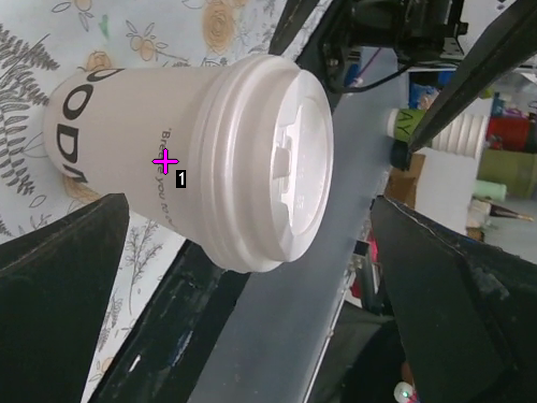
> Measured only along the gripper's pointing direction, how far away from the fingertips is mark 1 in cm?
1.6
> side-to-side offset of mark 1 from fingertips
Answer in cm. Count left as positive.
+3.1
